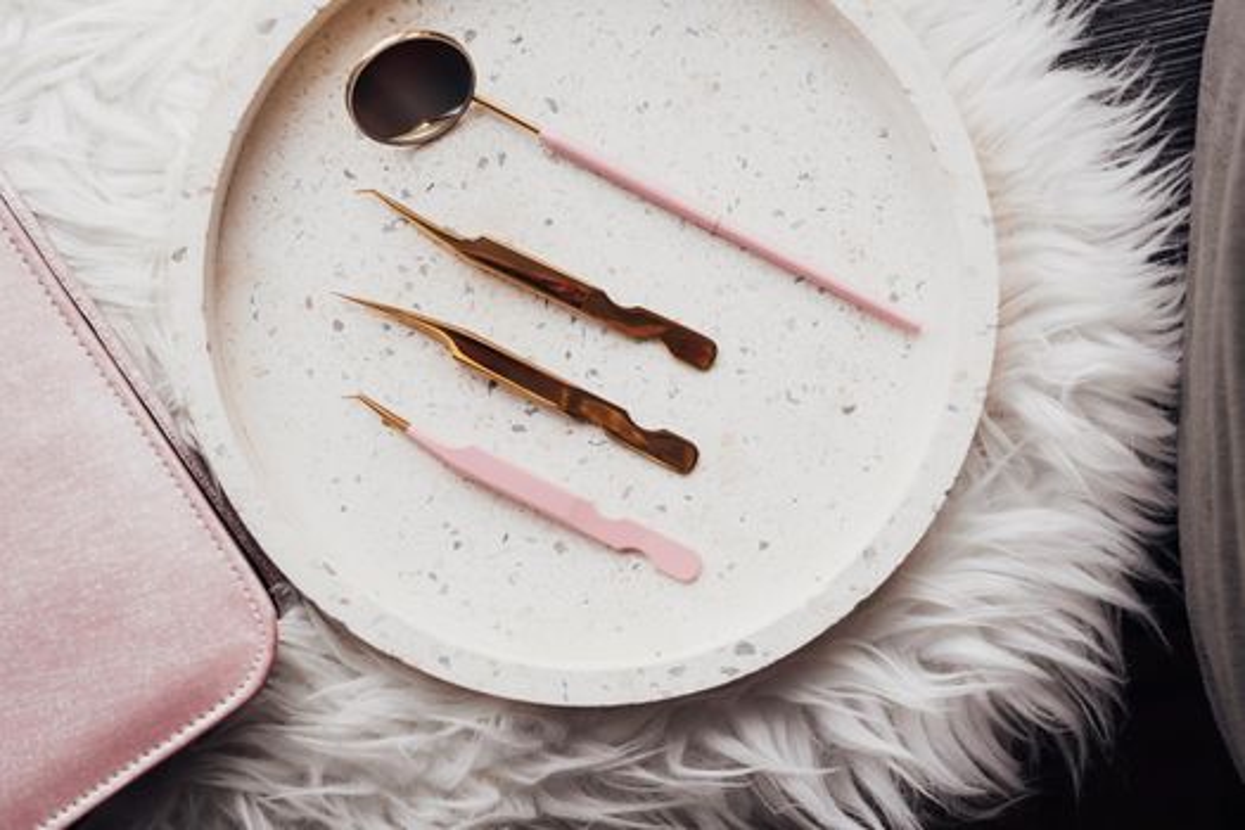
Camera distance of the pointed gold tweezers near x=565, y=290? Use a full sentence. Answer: In camera coordinates, the pointed gold tweezers near x=565, y=290 has a depth of 58.2 centimeters.
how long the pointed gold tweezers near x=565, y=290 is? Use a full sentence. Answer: The maximum extent of the pointed gold tweezers near x=565, y=290 is roughly 11.8 centimeters.
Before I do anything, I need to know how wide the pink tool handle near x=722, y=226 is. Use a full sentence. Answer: The pink tool handle near x=722, y=226 is roughly 0.5 centimeters across.
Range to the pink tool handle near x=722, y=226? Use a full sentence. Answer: The pink tool handle near x=722, y=226 lies at roughly 58.1 centimeters from the camera.
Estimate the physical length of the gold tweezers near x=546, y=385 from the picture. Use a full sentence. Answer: Judging from the image, the gold tweezers near x=546, y=385 is about 11.9 centimeters long.
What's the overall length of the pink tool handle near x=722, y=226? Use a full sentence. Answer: The true length of the pink tool handle near x=722, y=226, not its pixel size, is 12.8 centimeters.
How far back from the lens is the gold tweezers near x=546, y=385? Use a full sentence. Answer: The depth of the gold tweezers near x=546, y=385 is 58.1 centimeters.
